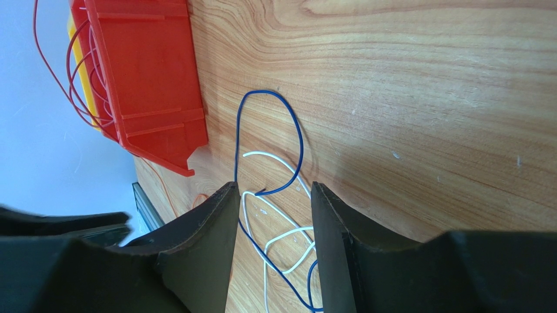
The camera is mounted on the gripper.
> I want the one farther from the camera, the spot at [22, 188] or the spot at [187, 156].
For the spot at [22, 188] versus the spot at [187, 156], the deeper object is the spot at [22, 188].
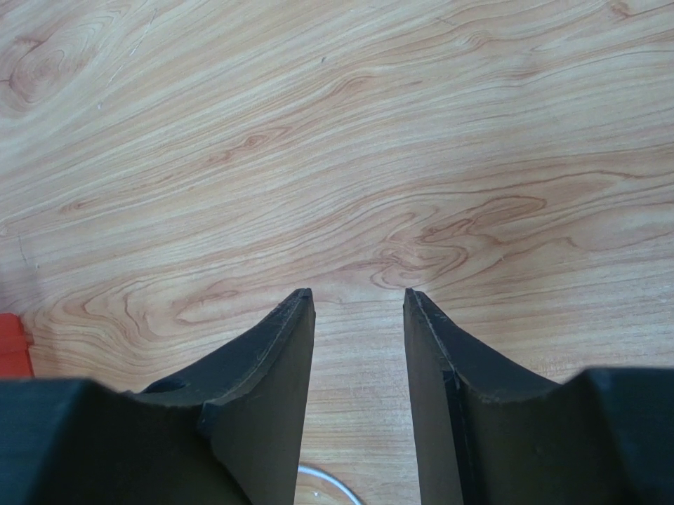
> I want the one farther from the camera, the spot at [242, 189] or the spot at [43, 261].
For the spot at [242, 189] versus the spot at [43, 261], the deeper object is the spot at [43, 261].
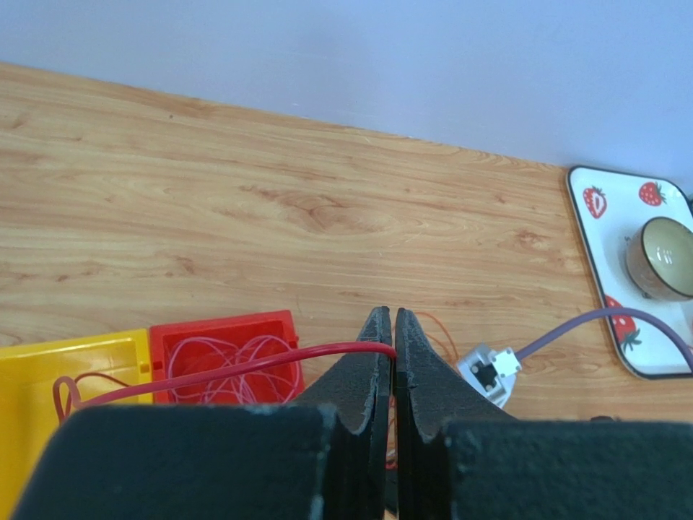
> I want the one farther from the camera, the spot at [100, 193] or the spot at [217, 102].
For the spot at [100, 193] versus the spot at [217, 102], the deeper object is the spot at [217, 102].
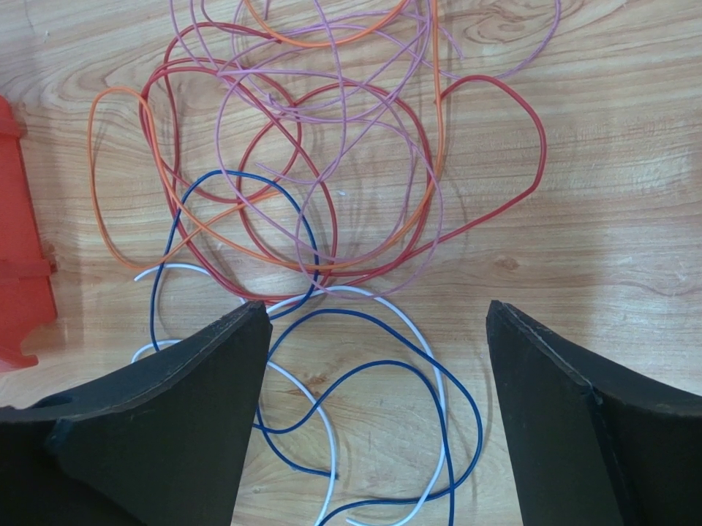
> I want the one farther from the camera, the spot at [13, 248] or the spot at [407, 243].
For the spot at [13, 248] versus the spot at [407, 243], the deeper object is the spot at [13, 248].
